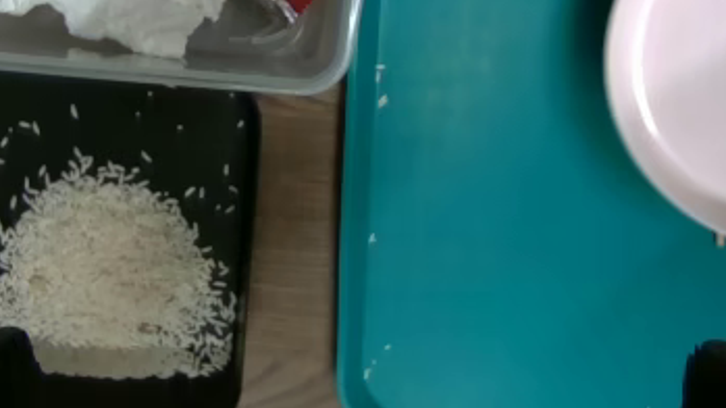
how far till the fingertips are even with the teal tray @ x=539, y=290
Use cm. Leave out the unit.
24.1
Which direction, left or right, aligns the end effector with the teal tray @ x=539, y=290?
right
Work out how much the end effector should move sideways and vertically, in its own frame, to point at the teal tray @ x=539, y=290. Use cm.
10.2 to the right, then 18.6 down
